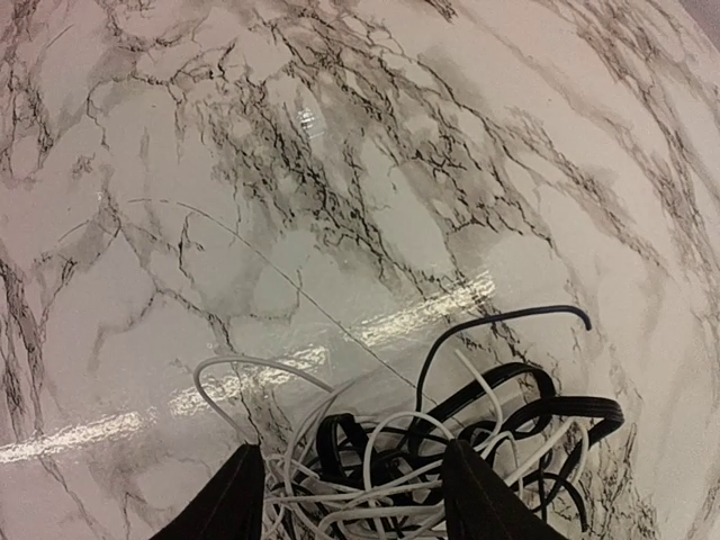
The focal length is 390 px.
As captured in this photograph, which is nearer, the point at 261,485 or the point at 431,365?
the point at 261,485

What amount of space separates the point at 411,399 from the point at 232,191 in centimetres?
12.3

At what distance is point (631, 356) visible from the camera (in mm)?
159

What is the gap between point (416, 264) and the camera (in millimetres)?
168

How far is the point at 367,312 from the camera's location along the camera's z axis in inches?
6.41

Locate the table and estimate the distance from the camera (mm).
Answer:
(280, 169), 178 mm

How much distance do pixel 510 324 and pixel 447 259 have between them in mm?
41

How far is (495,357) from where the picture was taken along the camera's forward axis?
15.9 cm

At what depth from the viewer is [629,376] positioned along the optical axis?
0.156 meters

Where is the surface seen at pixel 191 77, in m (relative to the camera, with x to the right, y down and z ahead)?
(-0.091, -0.109, 0.191)

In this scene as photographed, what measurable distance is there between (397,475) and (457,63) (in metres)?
0.212

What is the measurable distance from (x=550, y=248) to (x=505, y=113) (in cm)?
7.7

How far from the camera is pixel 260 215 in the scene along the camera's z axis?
0.172m

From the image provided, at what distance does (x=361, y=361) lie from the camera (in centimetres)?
15.8

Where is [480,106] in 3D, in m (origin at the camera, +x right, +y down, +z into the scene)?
(0.070, -0.086, 0.189)

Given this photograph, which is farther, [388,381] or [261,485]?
[388,381]

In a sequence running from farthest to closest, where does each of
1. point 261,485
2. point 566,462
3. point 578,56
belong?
1. point 578,56
2. point 566,462
3. point 261,485

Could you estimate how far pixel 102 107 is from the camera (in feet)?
0.615
